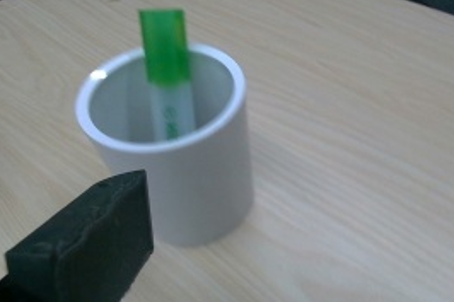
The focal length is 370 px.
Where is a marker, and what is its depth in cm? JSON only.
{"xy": [164, 77], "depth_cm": 21.0}
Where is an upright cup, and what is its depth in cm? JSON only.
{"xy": [192, 180], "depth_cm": 18.6}
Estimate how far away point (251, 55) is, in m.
0.374
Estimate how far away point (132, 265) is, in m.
0.079
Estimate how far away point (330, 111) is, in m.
0.321
